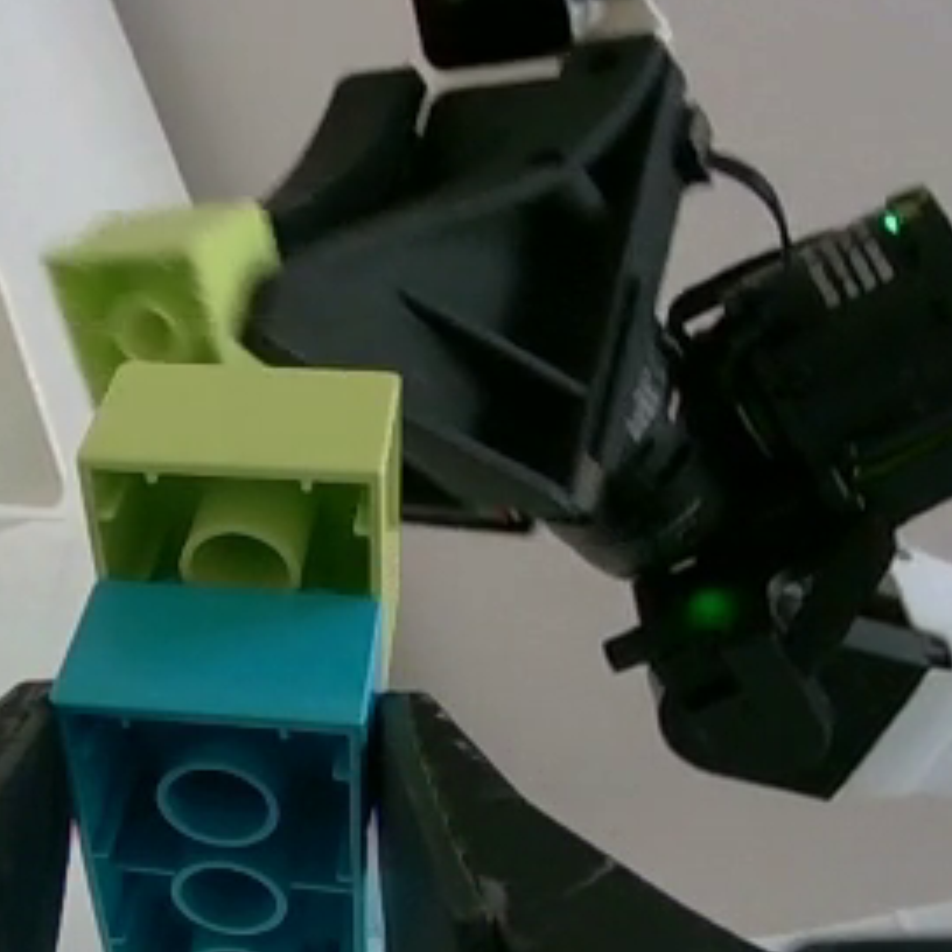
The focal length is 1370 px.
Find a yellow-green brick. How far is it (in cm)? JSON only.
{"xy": [225, 474], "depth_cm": 14.0}
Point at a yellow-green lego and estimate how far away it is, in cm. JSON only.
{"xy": [155, 285], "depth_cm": 21.9}
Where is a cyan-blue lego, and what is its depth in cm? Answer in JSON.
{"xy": [215, 705], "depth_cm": 13.6}
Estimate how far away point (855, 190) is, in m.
0.75
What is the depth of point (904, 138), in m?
0.74
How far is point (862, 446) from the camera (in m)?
0.33
